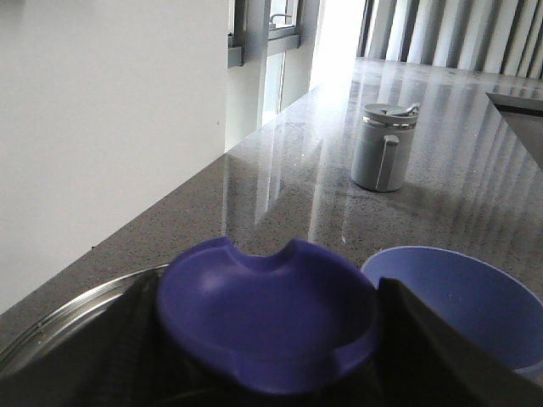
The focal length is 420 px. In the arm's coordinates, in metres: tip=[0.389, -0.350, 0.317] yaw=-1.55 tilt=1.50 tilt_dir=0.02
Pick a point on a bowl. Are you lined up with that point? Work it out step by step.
Bowl: at (283, 322)
Spot straight below the gripper: (270, 305)
Gap right in the picture ≈ 0.003 m
Gap up in the picture ≈ -0.013 m
Picture right, in the arm's axes = (cos(yaw), sin(yaw)) = (cos(-1.55), sin(-1.55)) = (0.021, -1.000)
Picture up, in the arm's axes = (-sin(yaw), cos(yaw)) = (1.000, 0.021)
Move = gap right · picture right + gap up · picture up = 0.003 · (0.021, -1.000) + (-0.013) · (1.000, 0.021) = (-0.013, -0.003) m
Goal = tip + move = (0.389, -0.350) + (-0.013, -0.003) = (0.376, -0.353) m
Length of the move = √((-0.013)² + (-0.003)²) = 0.013 m
Lined up (within 0.02 m)? 0.013 < 0.02, so yes
